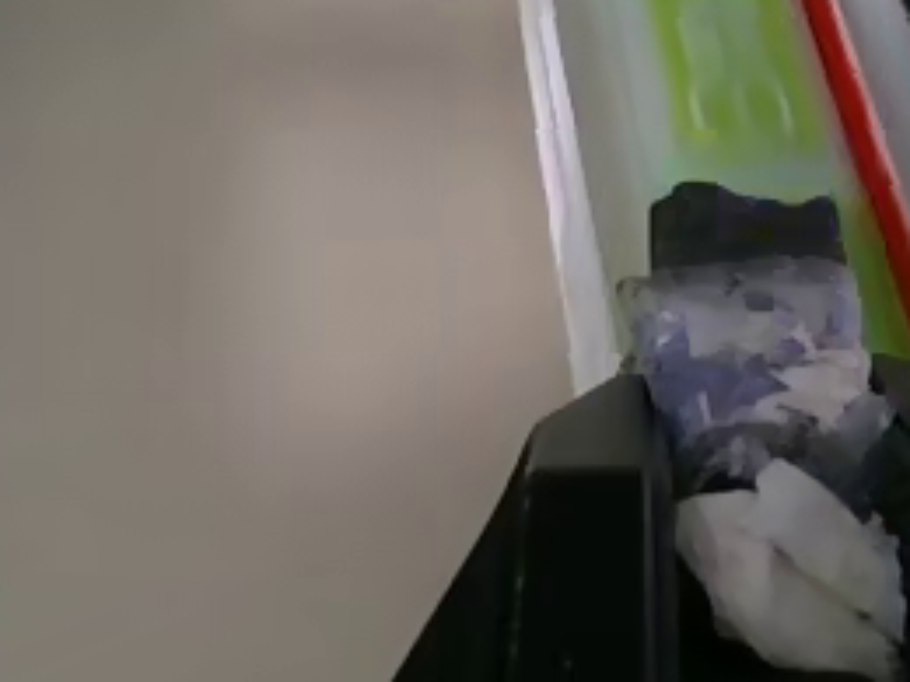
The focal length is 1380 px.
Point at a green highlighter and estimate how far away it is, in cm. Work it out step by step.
Location: (726, 85)
Endpoints: (639, 138), (821, 76)
Size in pixels = √((821 − 639)² + (138 − 76)²) = 192 px
True size ≈ 2.4 cm
Distance = focal length × true size ÷ size in pixels = 1380 × 2.4 ÷ 192 = 17.2 cm
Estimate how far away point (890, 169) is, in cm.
16.6
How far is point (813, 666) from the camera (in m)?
0.077
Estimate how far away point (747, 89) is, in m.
0.172
